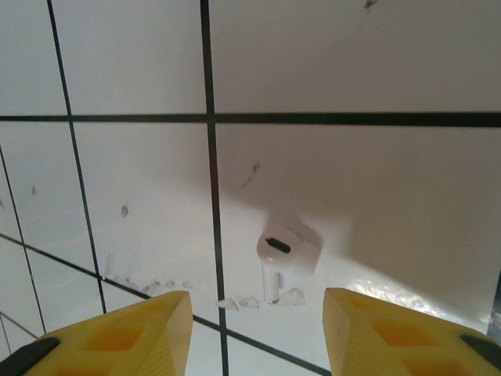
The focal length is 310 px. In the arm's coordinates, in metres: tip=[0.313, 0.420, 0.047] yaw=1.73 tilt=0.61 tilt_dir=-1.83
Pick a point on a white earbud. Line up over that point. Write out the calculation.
White earbud: pixel (284, 252)
Where the gripper would land: (287, 276)
Offset right in the image ≈ 0.000 m
Offset up in the image ≈ 0.010 m
Image right, in the arm's axes = (cos(yaw), sin(yaw)) = (cos(1.73), sin(1.73)) = (-0.159, 0.987)
Image up, in the arm's axes = (-sin(yaw), cos(yaw)) = (-0.987, -0.159)
Move = offset right × image right + offset up × image up = 0.000 × (-0.159, 0.987) + 0.010 × (-0.987, -0.159) = (-0.010, -0.002) m
Target = tip + move = (0.313, 0.420) + (-0.010, -0.002) = (0.303, 0.418) m
Length of the move = √((-0.010)² + (-0.002)²) = 0.010 m
Lined up to begin with (within 0.02 m)? 0.010 < 0.02, so yes
